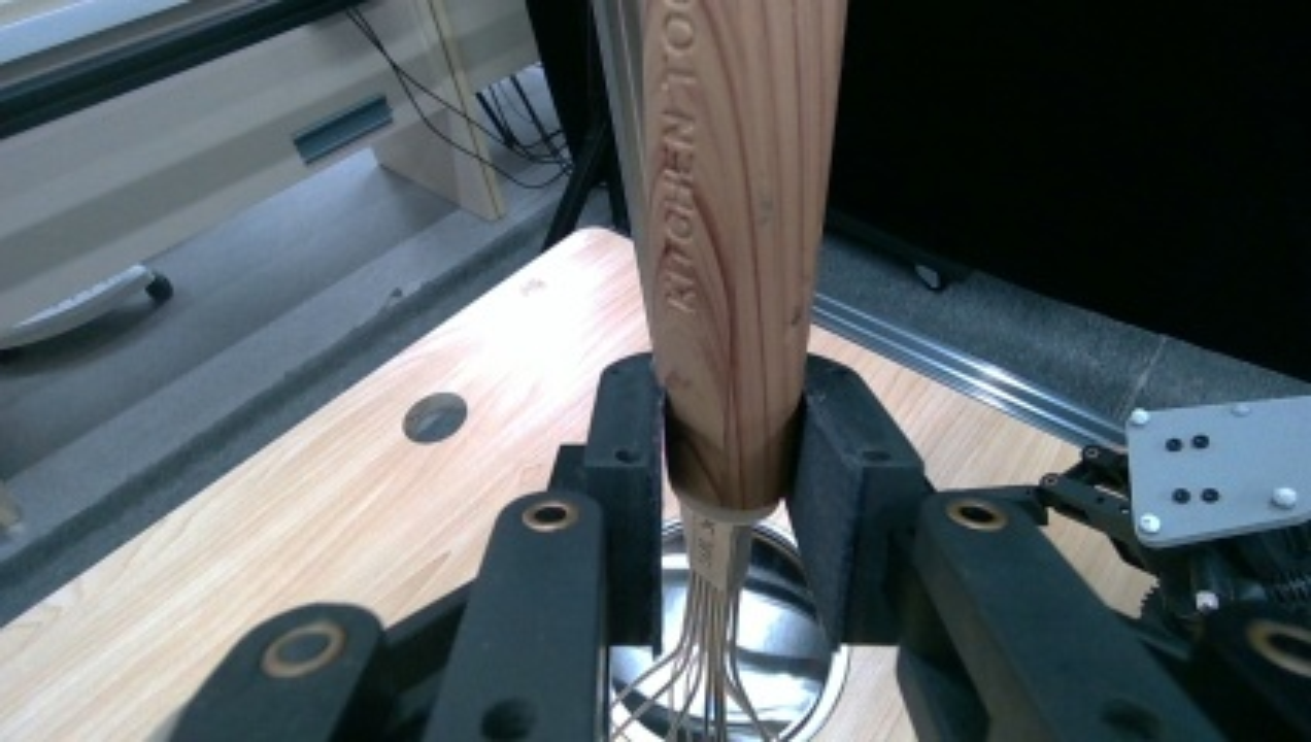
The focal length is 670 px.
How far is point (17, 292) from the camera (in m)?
1.082
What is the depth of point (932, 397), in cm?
47.2
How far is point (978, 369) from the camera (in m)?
1.228
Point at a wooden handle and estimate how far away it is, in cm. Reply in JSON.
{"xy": [740, 54], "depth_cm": 6.8}
